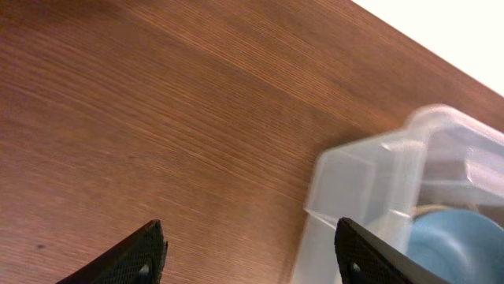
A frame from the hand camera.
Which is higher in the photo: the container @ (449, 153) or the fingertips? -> In the photo, the container @ (449, 153) appears higher than the fingertips.
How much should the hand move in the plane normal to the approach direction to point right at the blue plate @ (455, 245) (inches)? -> Go 8.5 inches right and 5.7 inches down.
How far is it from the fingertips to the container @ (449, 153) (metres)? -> The container @ (449, 153) is 0.191 metres away.
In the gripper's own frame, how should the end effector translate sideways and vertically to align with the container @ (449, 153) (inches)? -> Move 6.2 inches right and 0.9 inches down.
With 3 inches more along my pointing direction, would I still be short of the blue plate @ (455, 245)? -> yes
